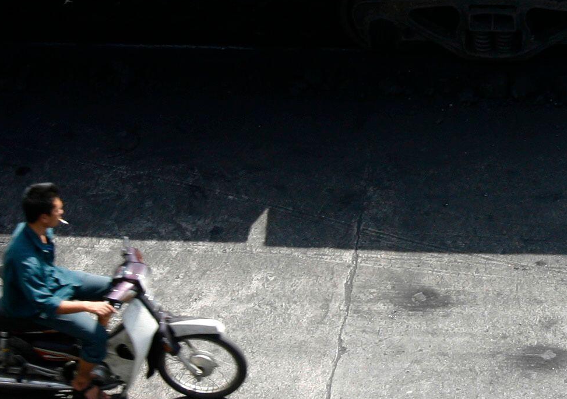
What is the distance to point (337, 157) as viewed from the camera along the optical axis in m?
8.73

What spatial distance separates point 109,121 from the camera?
9.13 m

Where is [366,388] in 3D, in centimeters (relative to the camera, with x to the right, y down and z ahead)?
(45, 103, 718)

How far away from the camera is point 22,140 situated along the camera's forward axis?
8.99 m

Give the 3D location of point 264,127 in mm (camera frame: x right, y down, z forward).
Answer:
(-132, -501, 9006)

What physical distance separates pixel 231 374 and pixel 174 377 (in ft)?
1.11

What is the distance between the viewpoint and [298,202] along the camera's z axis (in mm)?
8401

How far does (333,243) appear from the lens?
8.10 metres

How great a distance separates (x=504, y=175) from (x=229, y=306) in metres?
2.09

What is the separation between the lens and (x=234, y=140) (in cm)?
891

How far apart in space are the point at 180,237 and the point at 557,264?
230 centimetres

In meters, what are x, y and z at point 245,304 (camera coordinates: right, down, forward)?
(-0.23, 0.62, 7.70)

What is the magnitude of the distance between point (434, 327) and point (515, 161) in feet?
5.32

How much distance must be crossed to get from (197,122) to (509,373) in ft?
9.84

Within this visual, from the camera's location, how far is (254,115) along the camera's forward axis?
9.12 metres

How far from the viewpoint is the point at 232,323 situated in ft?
24.9

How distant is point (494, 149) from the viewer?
874 centimetres
